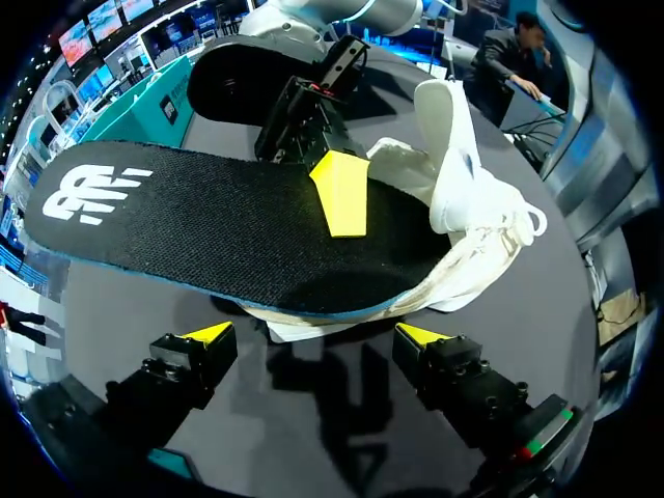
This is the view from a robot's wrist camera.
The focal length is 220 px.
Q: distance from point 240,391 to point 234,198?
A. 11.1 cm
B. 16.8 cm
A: B. 16.8 cm
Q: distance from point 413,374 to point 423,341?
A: 1.7 cm
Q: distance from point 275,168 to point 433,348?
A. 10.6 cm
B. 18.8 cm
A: A. 10.6 cm
